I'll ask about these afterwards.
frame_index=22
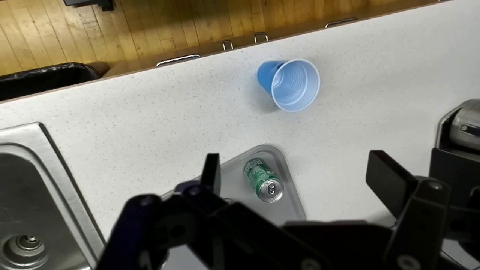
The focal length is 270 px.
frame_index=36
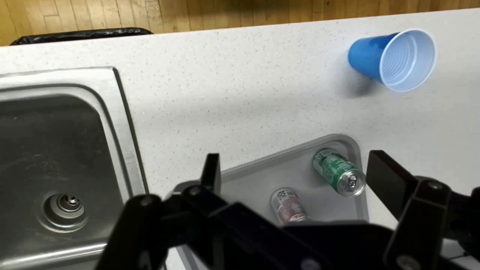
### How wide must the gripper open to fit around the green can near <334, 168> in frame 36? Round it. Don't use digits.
two inches

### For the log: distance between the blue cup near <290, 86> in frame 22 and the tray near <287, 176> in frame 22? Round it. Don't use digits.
nine inches

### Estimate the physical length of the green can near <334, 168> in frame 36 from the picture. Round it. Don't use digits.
four inches

